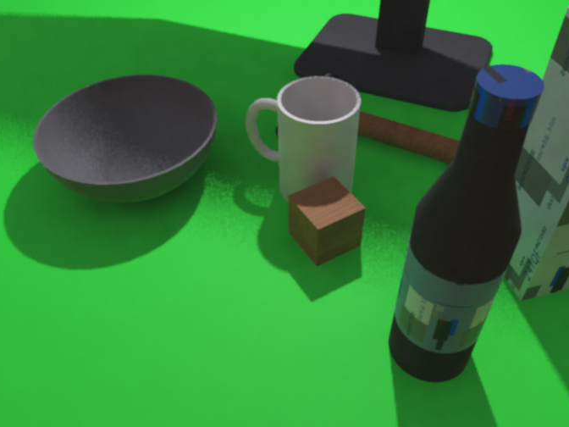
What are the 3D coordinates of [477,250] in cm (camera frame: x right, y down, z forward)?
(10.5, 2.0, 31.0)

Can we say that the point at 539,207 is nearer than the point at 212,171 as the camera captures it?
Yes

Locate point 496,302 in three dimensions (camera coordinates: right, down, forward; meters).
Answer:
(0.170, 0.071, 0.459)

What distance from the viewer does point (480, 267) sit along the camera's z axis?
0.317 m

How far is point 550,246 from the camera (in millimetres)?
412

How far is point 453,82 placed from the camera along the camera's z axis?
0.665 meters

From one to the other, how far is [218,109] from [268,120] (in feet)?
0.205

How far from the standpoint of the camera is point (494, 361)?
0.422 metres

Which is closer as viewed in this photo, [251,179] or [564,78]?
[564,78]

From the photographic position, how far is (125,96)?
0.604 m

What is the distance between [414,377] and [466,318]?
3.22 inches

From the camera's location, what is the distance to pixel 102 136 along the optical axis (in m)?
0.597

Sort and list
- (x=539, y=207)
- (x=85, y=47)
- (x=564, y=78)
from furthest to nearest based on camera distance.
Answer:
(x=85, y=47) > (x=539, y=207) > (x=564, y=78)

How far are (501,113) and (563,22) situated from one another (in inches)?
5.20

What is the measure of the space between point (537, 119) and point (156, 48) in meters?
0.522

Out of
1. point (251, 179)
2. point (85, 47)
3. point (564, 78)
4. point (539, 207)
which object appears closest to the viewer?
point (564, 78)

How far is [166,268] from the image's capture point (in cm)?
48.7

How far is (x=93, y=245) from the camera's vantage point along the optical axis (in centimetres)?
50.8

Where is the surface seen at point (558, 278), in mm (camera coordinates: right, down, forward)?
(215, 51, 449)

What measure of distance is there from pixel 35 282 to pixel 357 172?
12.45 inches

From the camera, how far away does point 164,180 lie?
493 mm

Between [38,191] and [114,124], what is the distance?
0.106 meters
